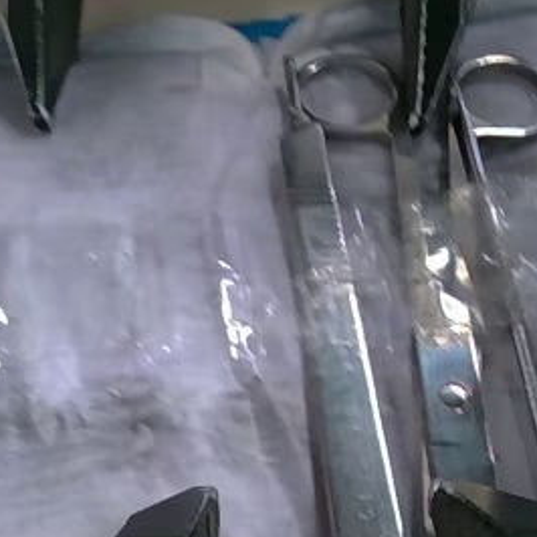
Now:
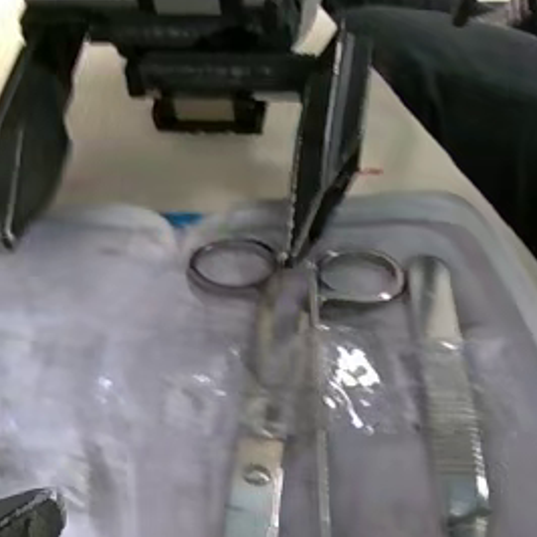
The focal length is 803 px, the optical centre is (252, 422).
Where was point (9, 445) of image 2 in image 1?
[149, 387]
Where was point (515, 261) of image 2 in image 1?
out of view
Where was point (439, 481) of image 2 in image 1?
out of view
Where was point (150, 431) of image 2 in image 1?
[310, 346]
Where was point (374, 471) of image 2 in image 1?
out of view
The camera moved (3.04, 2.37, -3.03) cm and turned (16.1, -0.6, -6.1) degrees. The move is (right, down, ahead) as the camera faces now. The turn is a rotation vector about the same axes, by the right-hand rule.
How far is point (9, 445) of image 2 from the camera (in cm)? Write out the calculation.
Same point in image 1: (149, 387)
Lens distortion: small
Without the rotation = (149, 387) rotated by (-16.1, 0.6, 6.1) degrees = (147, 605)
Shift in y = 605 - 445 = 160 px
Pixels from centre = 605 - 422 = 183 px
Depth = (focal length * move down - pixels from centre * move ahead) / shift = (803 * 2.37 - 183 * (-3.03)) / 160 = (1903.11 - (-554.49)) / 160 = 2457.6 / 160 = 15.4 cm
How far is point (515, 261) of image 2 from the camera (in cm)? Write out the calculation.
Same point in image 1: out of view, so can't triangulate
Depth by eye: about 21.0 cm
